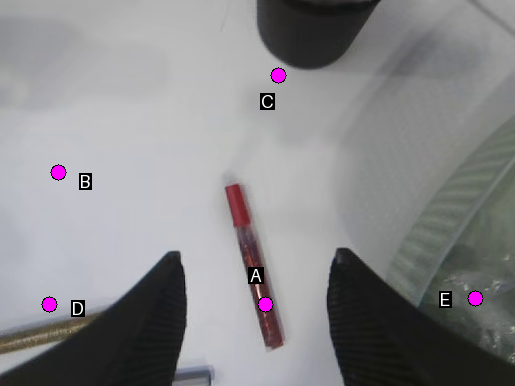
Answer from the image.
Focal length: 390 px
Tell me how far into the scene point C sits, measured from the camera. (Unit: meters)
0.319 meters

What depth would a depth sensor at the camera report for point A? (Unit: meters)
0.299 meters

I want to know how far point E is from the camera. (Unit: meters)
0.271 meters

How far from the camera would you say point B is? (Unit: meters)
0.315 meters

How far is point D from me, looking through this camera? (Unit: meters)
0.309 meters

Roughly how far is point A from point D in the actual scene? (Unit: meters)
0.168 meters

